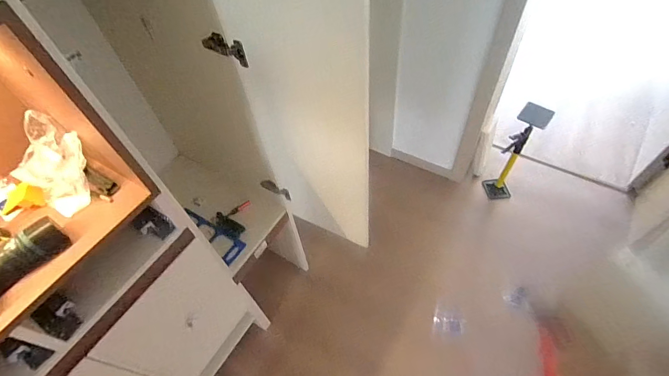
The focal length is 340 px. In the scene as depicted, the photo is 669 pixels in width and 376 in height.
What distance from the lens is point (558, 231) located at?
1664 mm

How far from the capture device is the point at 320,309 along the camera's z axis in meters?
1.594

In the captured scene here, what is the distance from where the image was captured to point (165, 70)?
1203 millimetres

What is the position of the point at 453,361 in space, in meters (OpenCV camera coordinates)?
(0.481, 0.702, 1.393)

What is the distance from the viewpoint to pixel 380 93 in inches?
70.19

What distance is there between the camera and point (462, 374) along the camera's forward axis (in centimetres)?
135.7

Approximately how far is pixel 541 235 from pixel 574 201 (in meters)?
0.221

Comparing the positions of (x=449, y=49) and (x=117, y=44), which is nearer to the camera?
(x=117, y=44)

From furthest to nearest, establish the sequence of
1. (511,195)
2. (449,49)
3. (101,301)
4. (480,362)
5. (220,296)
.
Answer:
(511,195) > (449,49) > (480,362) > (220,296) > (101,301)

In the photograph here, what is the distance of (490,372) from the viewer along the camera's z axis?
129.2 centimetres

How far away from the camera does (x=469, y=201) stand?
1800 millimetres

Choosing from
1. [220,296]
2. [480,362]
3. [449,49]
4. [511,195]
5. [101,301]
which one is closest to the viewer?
[101,301]

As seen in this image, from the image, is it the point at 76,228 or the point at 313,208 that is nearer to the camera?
the point at 76,228

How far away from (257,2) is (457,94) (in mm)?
1159

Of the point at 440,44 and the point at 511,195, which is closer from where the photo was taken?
the point at 440,44

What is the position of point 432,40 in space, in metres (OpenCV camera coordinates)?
(0.424, -0.637, 1.490)

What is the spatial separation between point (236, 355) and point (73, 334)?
83.2cm

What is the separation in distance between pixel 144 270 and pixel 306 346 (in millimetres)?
950

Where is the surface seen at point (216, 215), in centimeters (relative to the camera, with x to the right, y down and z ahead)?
(-41.7, 9.8, 121.8)

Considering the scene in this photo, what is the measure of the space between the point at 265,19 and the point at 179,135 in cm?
78.5

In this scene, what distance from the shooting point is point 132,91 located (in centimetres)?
116.6

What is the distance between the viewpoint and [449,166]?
1837 millimetres

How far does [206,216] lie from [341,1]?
87.0cm
